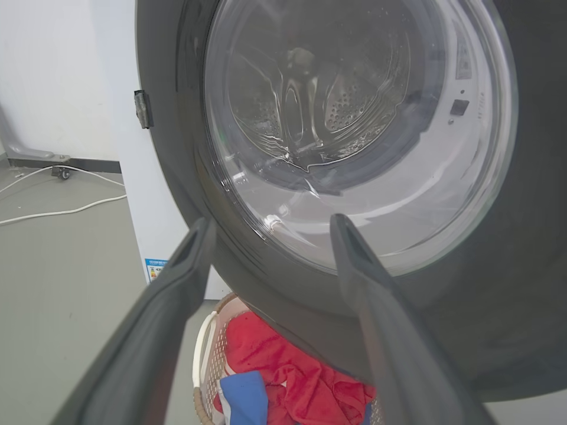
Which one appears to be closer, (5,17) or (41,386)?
(41,386)

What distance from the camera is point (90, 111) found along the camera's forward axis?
96.4cm

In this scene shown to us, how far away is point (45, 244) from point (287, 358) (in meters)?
0.736

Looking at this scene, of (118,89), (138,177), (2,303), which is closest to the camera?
(118,89)

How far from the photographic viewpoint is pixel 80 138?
1020 millimetres

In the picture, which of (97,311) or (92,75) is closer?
(97,311)

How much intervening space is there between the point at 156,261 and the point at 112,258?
0.276m

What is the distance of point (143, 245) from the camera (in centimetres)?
54.7

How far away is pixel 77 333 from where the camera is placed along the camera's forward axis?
58.5 cm

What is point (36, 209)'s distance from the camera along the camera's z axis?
0.893 meters

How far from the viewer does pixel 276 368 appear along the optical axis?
1.589 feet

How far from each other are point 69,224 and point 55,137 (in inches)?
15.30

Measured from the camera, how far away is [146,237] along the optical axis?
53.6cm

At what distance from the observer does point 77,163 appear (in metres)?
1.075

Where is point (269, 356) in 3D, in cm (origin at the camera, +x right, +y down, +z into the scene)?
(-2.5, 24.2, 49.0)

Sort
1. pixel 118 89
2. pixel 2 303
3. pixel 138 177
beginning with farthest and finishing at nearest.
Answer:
pixel 2 303 > pixel 138 177 > pixel 118 89

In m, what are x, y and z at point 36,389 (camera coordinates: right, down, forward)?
(-0.432, 0.311, 0.495)

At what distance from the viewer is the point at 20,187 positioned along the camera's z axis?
98.3 cm

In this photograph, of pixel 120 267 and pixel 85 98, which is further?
pixel 85 98

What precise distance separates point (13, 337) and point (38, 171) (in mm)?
737

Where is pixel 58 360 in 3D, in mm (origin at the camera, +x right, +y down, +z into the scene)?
(-425, 279, 538)

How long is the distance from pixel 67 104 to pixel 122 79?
0.786 metres

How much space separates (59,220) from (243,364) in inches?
29.69
